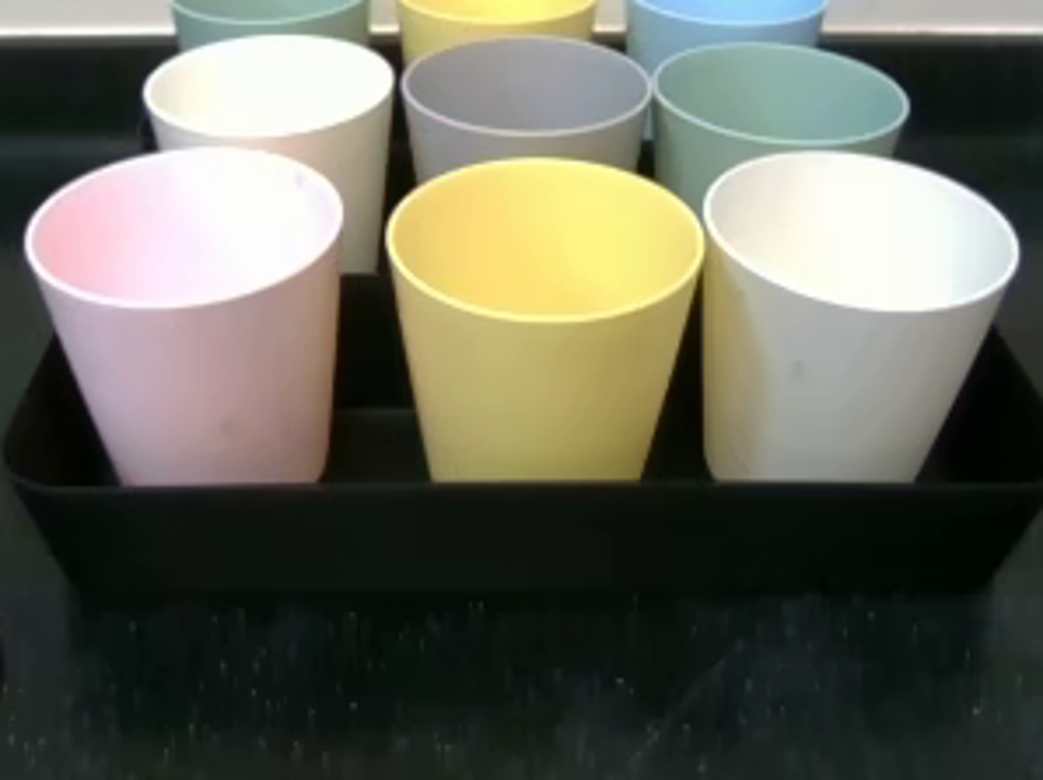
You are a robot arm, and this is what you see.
- Reading the scene right to left like a line of text, which comes first, the pink cup at (187, 239) or the yellow cup at (544, 250)?
- The yellow cup
- In a pixel editor, which arrow, left or right, would you hold to drag a marker placed on the pink cup at (187, 239) over to the yellow cup at (544, 250)?
- Right
